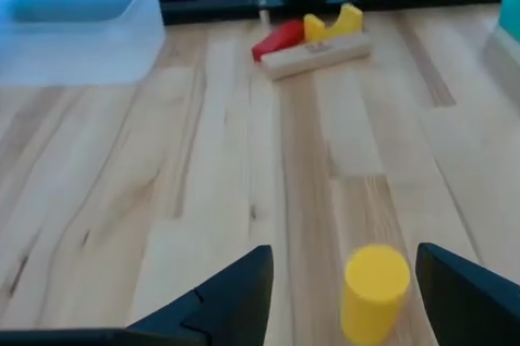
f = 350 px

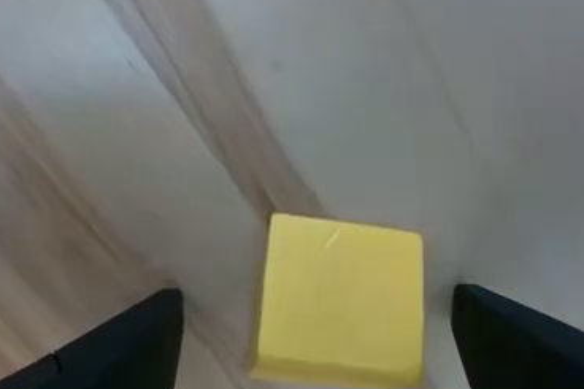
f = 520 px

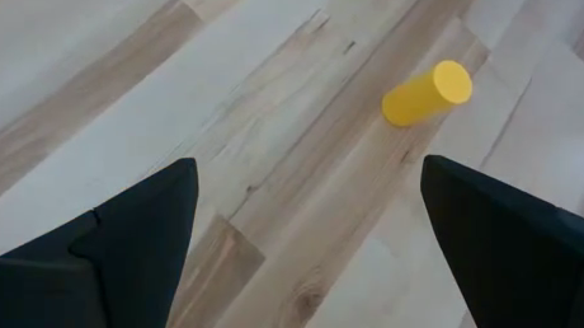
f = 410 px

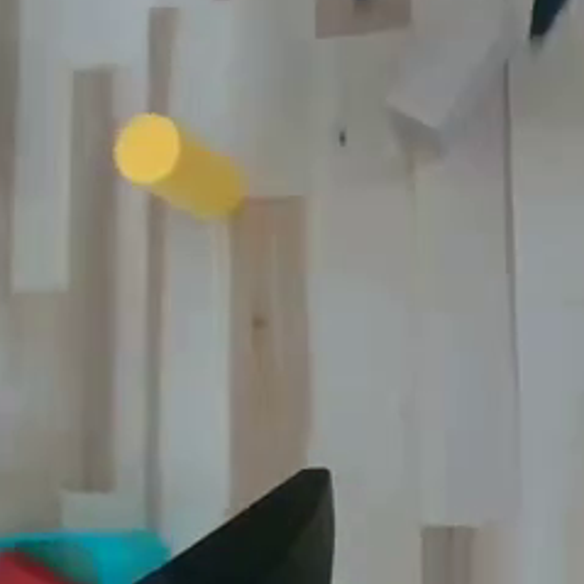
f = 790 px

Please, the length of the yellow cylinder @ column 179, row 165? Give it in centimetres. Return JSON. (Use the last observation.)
{"estimate_cm": 6.3}
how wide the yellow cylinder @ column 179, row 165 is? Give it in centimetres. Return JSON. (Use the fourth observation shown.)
{"estimate_cm": 2.8}
